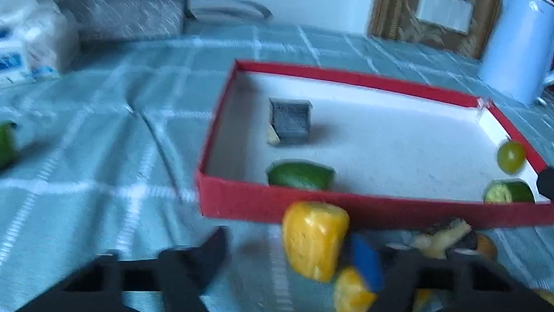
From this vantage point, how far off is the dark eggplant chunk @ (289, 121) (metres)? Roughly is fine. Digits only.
0.23
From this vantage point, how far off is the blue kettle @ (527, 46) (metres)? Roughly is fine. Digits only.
0.46
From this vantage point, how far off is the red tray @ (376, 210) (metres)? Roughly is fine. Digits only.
0.18
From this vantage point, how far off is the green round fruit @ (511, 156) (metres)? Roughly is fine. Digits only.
0.26
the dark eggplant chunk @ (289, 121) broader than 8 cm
No
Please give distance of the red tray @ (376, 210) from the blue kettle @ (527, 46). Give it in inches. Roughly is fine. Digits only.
22
